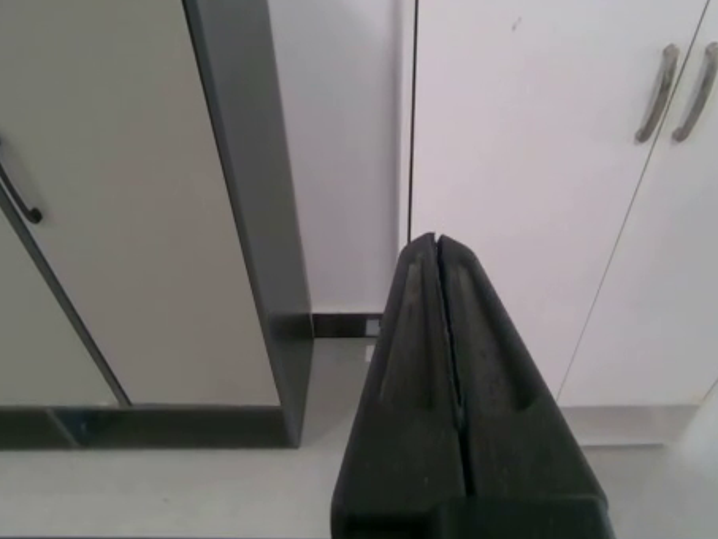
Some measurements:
(1) Quick one: depth of the spot at column 160, row 395, in millimetres?
Solution: 857
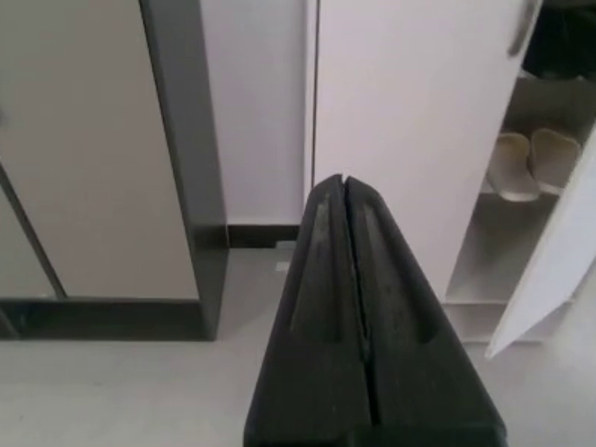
(2) Quick one: depth of the spot at column 223, row 85, in millimetres?
Solution: 938
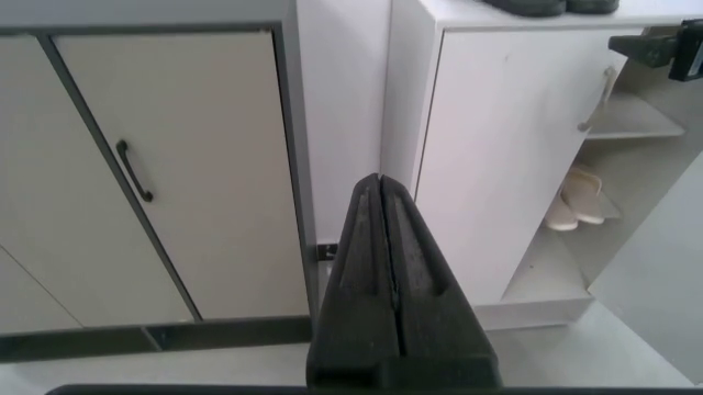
(3) Quick one: depth of the spot at column 565, row 64, in millimetres?
Solution: 451
